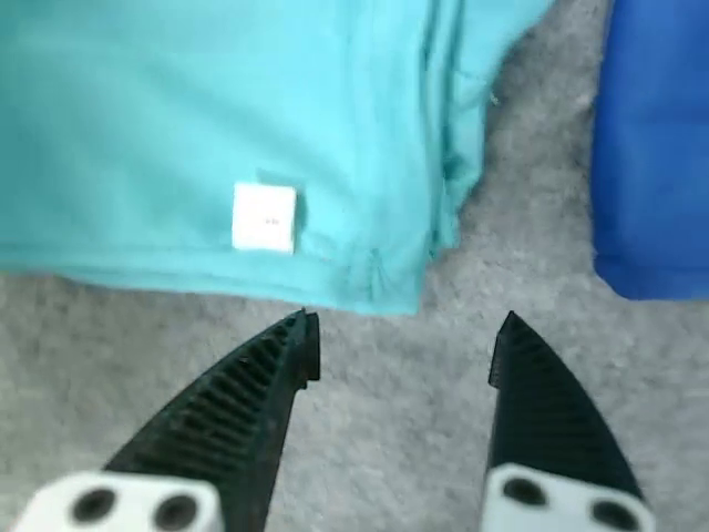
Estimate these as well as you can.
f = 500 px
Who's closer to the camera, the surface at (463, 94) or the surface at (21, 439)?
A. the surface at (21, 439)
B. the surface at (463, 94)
B. the surface at (463, 94)
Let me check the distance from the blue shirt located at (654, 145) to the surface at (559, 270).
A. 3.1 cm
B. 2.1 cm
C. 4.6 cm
C. 4.6 cm
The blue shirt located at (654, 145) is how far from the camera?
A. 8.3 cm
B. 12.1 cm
B. 12.1 cm
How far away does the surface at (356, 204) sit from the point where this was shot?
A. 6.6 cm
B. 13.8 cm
B. 13.8 cm
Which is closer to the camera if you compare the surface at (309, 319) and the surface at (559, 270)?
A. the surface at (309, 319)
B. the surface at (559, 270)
A. the surface at (309, 319)
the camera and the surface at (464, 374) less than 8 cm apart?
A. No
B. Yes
A. No
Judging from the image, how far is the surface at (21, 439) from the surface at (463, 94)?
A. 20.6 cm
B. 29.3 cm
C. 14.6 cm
A. 20.6 cm
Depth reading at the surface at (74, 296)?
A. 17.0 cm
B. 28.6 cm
A. 17.0 cm
